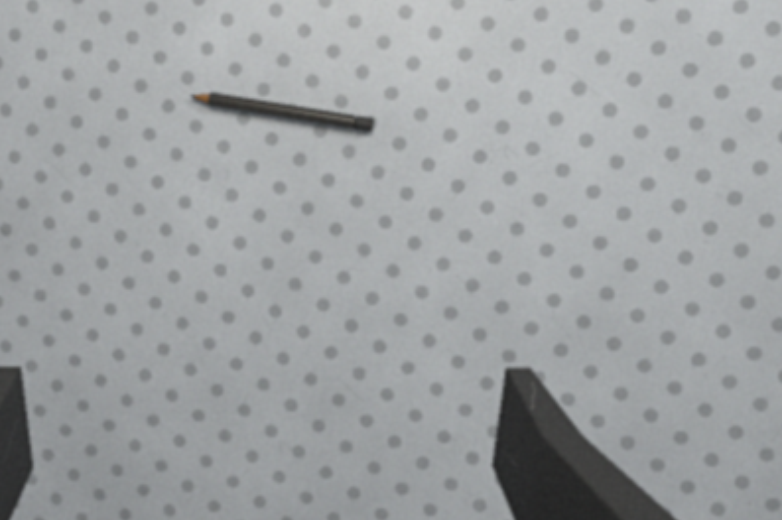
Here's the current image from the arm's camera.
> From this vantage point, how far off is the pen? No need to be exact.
38 centimeters
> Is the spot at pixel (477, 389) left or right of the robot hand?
Right
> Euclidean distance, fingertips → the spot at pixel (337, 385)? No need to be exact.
28 centimeters
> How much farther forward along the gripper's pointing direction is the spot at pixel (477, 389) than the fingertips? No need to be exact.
22 centimeters
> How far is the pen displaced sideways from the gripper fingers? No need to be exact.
1 centimeter right
